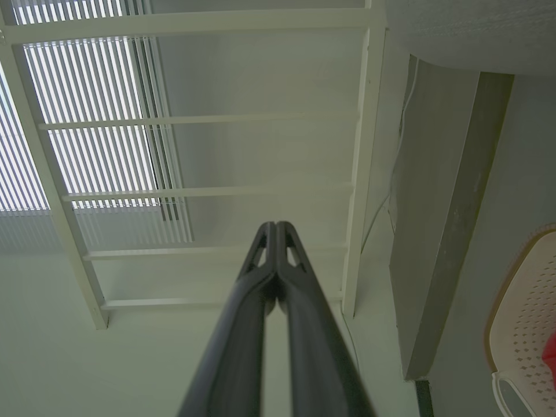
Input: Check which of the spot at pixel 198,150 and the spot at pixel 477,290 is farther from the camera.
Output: the spot at pixel 198,150
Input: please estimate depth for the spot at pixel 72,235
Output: approximately 80.5 cm
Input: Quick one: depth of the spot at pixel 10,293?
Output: approximately 101.4 cm
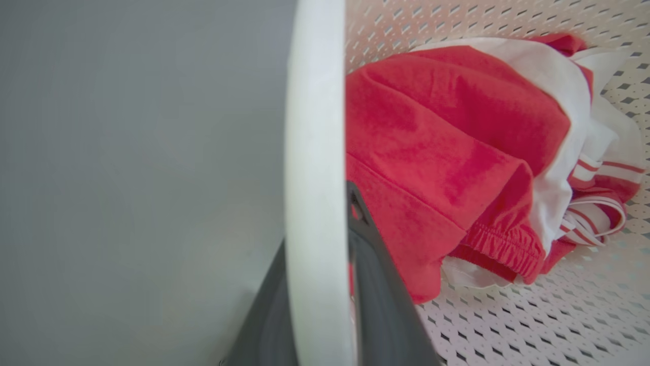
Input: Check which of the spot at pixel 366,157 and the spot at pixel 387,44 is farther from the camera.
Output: the spot at pixel 387,44
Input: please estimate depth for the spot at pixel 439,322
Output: approximately 16.3 cm
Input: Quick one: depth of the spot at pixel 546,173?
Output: approximately 13.3 cm
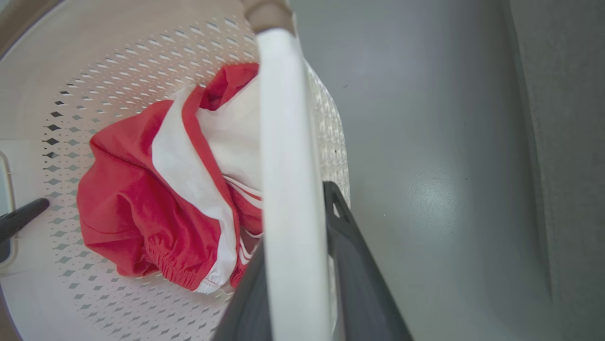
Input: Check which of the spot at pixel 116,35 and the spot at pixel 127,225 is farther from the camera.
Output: the spot at pixel 127,225
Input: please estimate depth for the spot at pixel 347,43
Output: approximately 19.9 cm
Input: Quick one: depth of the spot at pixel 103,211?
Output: approximately 17.2 cm
